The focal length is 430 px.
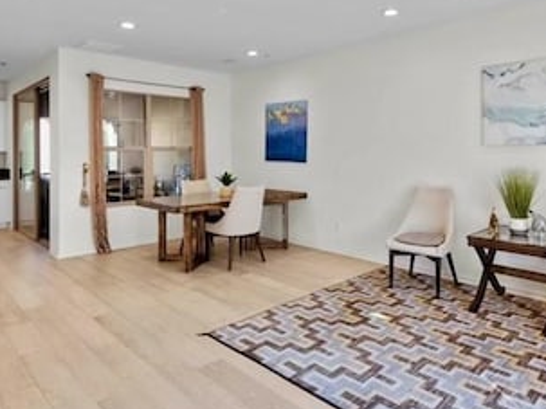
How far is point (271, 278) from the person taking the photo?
14.7ft

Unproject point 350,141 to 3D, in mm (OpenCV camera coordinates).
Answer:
(961, -782, 5040)

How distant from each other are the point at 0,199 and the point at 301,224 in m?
5.12

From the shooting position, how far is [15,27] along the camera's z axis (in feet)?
14.3

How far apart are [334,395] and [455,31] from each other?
339cm

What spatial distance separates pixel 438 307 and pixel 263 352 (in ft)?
5.06

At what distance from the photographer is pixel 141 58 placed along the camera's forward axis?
224 inches

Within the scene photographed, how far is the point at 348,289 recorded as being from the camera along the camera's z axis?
4.04 metres

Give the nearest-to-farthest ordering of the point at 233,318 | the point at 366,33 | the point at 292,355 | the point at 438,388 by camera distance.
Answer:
the point at 438,388 → the point at 292,355 → the point at 233,318 → the point at 366,33

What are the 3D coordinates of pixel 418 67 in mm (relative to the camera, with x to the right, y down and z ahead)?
(1542, -1441, 4204)

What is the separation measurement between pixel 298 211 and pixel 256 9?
9.59ft

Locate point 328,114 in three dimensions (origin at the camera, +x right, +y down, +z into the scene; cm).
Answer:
(73, -116, 527)

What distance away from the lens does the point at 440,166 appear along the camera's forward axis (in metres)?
4.15

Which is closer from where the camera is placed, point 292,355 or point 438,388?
point 438,388

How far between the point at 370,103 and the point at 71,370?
3.70m

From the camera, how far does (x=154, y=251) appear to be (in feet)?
19.0

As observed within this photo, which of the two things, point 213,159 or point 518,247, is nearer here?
point 518,247

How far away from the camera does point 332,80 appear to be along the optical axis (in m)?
5.17

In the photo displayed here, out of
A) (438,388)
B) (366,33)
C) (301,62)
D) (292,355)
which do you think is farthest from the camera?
(301,62)

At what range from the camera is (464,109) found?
3.88 meters

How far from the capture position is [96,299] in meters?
3.94

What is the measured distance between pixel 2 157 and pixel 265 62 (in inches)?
199

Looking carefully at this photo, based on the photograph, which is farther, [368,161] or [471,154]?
[368,161]
